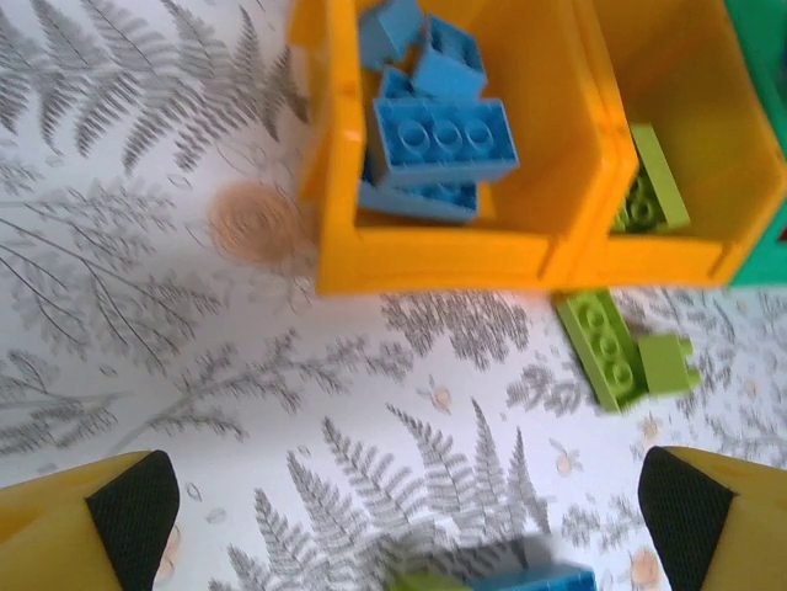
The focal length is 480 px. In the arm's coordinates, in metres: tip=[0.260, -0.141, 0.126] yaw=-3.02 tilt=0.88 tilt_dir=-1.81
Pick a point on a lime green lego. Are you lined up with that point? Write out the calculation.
Lime green lego: at (662, 351)
Where the gripper would land if lowered vertically: (297, 473)
Offset right in the picture ≈ 0.180 m
Offset up in the picture ≈ 0.057 m
Picture right, in the arm's axes = (cos(yaw), sin(yaw)) = (cos(-3.02), sin(-3.02)) = (-0.993, -0.121)
Picture up, in the arm's axes = (-sin(yaw), cos(yaw)) = (0.121, -0.993)
Move = offset right × picture right + offset up × picture up = 0.180 × (-0.993, -0.121) + 0.057 × (0.121, -0.993) = (-0.172, -0.078) m
Goal = tip + move = (0.260, -0.141) + (-0.172, -0.078) = (0.088, -0.219) m
Distance to move = √((-0.172)² + (-0.078)²) = 0.189 m
Lined up (within 0.02 m)? 0.189 ≥ 0.02, so no
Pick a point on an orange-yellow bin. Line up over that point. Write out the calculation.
Orange-yellow bin: at (542, 46)
Where the gripper would land if lowered vertically: (297, 473)
Offset right in the picture ≈ 0.091 m
Offset up in the picture ≈ 0.187 m
Picture right, in the arm's axes = (cos(yaw), sin(yaw)) = (cos(-3.02), sin(-3.02)) = (-0.993, -0.121)
Picture up, in the arm's axes = (-sin(yaw), cos(yaw)) = (0.121, -0.993)
Move = offset right × picture right + offset up × picture up = 0.091 × (-0.993, -0.121) + 0.187 × (0.121, -0.993) = (-0.068, -0.197) m
Goal = tip + move = (0.260, -0.141) + (-0.068, -0.197) = (0.192, -0.338) m
Distance to move = √((-0.068)² + (-0.197)²) = 0.208 m
Lined up before the move (within 0.02 m)? 0.208 ≥ 0.02, so no
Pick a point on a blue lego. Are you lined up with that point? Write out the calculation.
Blue lego: at (449, 70)
Where the gripper would land if lowered vertically: (297, 473)
Offset right in the picture ≈ 0.051 m
Offset up in the picture ≈ 0.176 m
Picture right, in the arm's axes = (cos(yaw), sin(yaw)) = (cos(-3.02), sin(-3.02)) = (-0.993, -0.121)
Picture up, in the arm's axes = (-sin(yaw), cos(yaw)) = (0.121, -0.993)
Move = offset right × picture right + offset up × picture up = 0.051 × (-0.993, -0.121) + 0.176 × (0.121, -0.993) = (-0.029, -0.181) m
Goal = tip + move = (0.260, -0.141) + (-0.029, -0.181) = (0.231, -0.322) m
Distance to move = √((-0.029)² + (-0.181)²) = 0.183 m
Lined up (within 0.02 m)? 0.183 ≥ 0.02, so no
